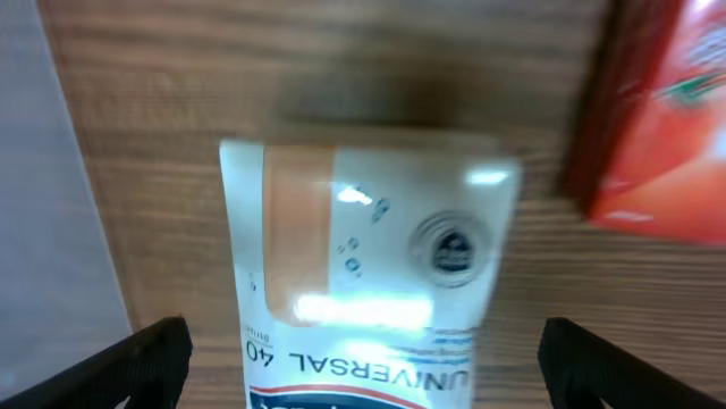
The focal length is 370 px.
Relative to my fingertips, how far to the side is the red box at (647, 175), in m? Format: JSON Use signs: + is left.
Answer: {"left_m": -0.074}
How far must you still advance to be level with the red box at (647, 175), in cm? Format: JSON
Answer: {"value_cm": 1.7}
